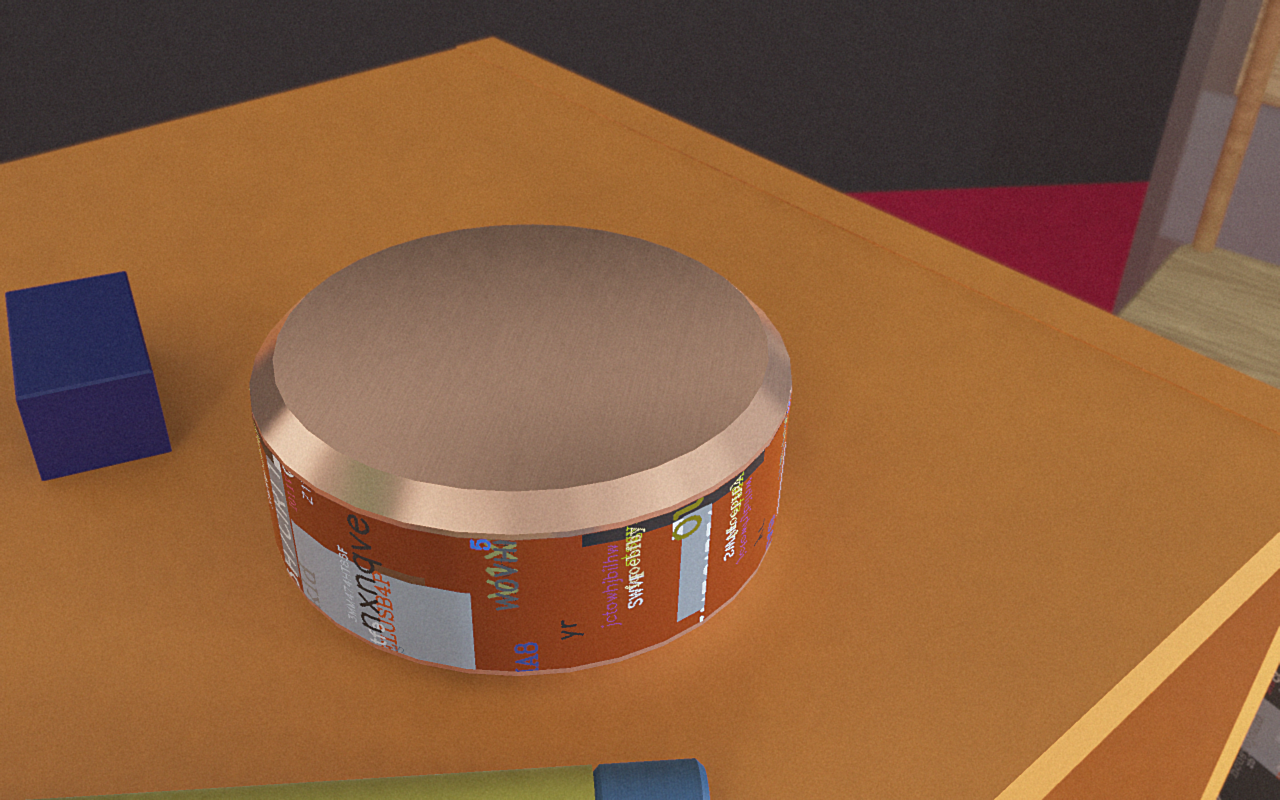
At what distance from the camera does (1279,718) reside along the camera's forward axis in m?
0.361

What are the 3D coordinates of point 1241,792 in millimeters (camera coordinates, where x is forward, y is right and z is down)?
(382, 185, 121)

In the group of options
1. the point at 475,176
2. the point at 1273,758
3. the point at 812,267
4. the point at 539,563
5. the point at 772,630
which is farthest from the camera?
the point at 1273,758

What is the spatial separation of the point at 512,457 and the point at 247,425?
0.084 m

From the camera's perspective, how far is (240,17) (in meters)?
2.410

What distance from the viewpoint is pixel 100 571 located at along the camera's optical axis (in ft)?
0.656

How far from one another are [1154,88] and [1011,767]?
2.915 m

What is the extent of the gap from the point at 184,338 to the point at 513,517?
0.409ft

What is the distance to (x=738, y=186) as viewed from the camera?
323mm

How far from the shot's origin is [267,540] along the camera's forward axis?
8.15 inches

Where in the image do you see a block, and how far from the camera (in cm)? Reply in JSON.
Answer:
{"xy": [83, 375], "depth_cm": 21.3}

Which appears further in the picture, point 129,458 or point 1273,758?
point 1273,758

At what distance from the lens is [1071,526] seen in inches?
8.48

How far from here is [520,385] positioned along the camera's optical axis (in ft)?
0.605

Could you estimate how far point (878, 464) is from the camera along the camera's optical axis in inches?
8.99

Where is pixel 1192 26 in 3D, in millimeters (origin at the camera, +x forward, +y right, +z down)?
(2695, 1201, -812)

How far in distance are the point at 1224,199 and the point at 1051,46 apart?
120.3 cm

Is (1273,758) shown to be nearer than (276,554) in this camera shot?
No
